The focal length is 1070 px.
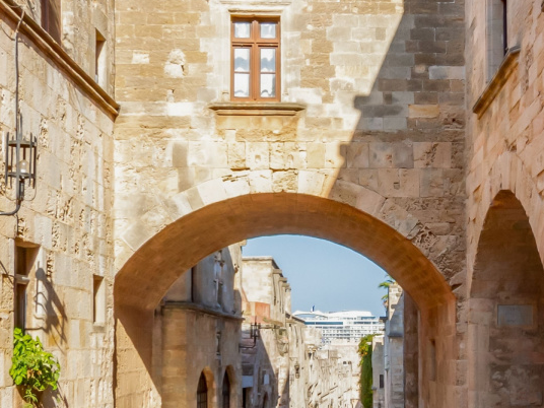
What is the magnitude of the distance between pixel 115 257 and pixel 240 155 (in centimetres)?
180

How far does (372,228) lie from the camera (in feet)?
42.7

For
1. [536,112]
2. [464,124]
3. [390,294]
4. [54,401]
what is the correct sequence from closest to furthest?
[536,112] < [54,401] < [464,124] < [390,294]

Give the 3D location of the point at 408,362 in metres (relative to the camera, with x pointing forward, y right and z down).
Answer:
(17.40, 2.21, 2.56)

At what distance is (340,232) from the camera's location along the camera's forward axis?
1470 cm

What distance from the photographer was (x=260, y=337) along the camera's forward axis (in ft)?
88.9

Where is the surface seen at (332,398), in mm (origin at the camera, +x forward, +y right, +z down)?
(52467, 2948, 9424)

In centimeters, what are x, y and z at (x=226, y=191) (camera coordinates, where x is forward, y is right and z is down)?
(1220, -51, -15)

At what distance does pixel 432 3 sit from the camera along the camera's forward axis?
12.3m

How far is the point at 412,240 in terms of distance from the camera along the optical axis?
1202cm

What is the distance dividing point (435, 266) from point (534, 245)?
1406mm

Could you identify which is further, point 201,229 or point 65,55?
point 201,229

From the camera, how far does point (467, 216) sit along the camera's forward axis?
11907 millimetres

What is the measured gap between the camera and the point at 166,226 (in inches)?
479

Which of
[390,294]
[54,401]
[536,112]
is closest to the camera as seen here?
[536,112]

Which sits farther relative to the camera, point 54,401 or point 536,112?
point 54,401

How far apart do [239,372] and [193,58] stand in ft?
41.0

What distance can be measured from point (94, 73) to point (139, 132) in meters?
0.97

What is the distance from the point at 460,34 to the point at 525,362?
150 inches

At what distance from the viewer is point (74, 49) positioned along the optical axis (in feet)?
35.2

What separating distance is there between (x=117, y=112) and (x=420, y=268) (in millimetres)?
4046

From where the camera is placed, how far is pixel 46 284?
9.59 metres

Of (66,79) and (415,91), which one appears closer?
(66,79)
